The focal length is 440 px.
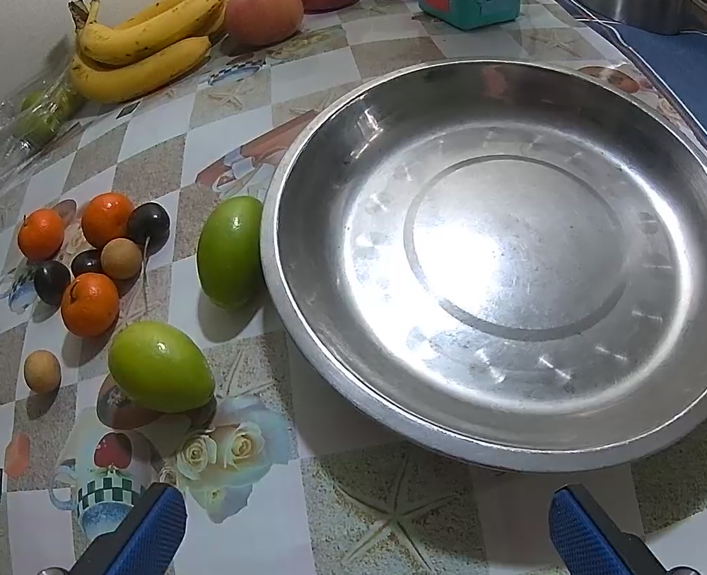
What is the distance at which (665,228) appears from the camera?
7.36 inches

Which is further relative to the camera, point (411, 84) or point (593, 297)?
point (411, 84)

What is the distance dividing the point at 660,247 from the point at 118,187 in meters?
0.356

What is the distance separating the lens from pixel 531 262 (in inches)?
7.61

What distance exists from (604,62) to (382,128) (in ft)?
0.675

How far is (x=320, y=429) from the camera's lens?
0.171 metres

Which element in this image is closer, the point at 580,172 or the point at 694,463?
the point at 694,463

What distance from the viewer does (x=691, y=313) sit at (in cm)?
15.8

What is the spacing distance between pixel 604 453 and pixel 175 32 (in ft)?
1.465

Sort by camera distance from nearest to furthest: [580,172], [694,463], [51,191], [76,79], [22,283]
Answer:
1. [694,463]
2. [580,172]
3. [22,283]
4. [51,191]
5. [76,79]

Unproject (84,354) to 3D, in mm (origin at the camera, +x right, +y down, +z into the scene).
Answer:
(-160, 33, 219)

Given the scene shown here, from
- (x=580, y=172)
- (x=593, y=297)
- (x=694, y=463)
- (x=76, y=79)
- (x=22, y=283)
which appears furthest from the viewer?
(x=76, y=79)

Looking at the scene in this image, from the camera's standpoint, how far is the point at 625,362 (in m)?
0.159

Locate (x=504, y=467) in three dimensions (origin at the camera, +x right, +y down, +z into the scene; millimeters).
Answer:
(48, 56, 122)

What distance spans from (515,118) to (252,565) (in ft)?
0.903

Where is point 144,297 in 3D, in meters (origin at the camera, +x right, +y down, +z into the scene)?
(-0.120, 0.002, 0.230)

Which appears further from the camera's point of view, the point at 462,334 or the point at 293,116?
the point at 293,116

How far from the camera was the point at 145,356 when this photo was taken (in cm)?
16.8

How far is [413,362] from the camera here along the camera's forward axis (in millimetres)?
176

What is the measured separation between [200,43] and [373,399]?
14.78 inches

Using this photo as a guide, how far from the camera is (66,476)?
0.180 m

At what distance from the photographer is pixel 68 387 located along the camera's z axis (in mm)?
211

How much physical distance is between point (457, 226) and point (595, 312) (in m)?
0.079
